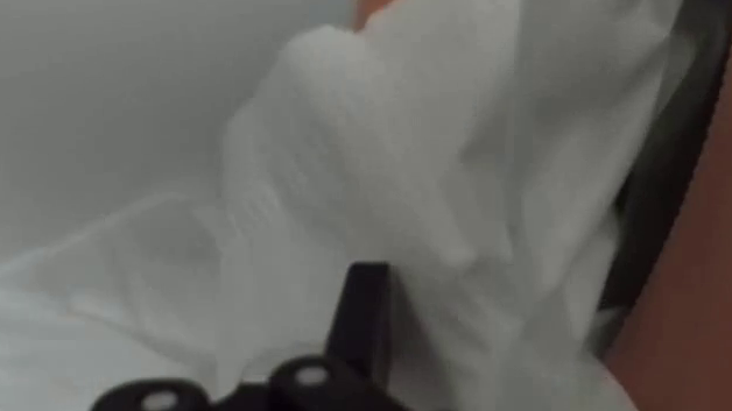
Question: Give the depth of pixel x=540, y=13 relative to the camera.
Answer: Roughly 14.9 cm.

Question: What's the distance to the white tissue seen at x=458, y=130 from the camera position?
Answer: 15.0 cm or so.

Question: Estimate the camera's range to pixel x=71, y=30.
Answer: The depth is 30.5 cm.

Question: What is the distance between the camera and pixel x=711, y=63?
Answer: It's roughly 17.7 cm from the lens.

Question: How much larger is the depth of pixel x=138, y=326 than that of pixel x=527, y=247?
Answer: Something like 18.6 cm.

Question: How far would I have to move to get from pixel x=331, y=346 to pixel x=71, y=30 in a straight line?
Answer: Looks like 21.5 cm.

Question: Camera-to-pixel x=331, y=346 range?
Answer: 12.9 cm.

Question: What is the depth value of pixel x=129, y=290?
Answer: Close to 33.5 cm.

